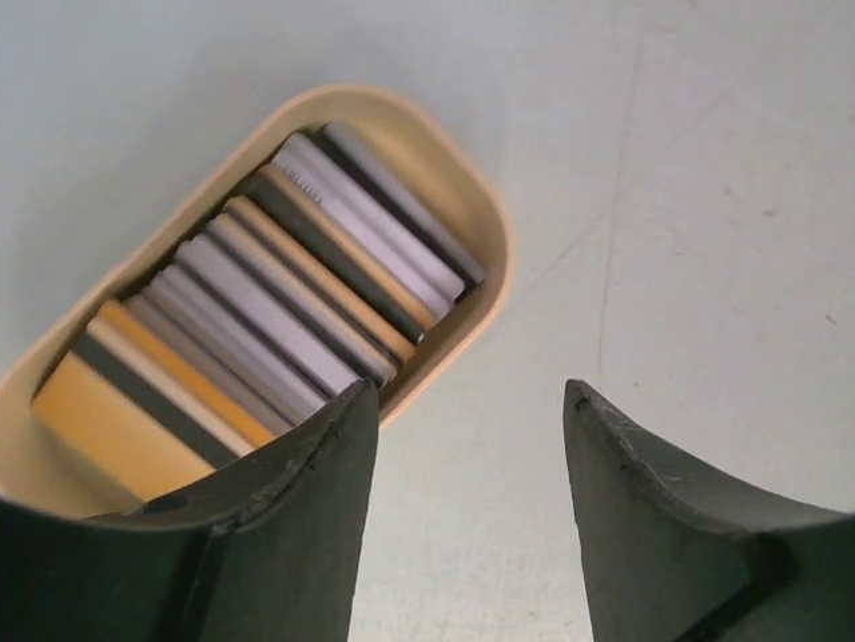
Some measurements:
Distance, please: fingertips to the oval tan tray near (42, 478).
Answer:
16.3 centimeters.
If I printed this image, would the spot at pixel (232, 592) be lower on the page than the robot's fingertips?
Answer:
Yes.
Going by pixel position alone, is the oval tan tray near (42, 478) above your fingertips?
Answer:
No.
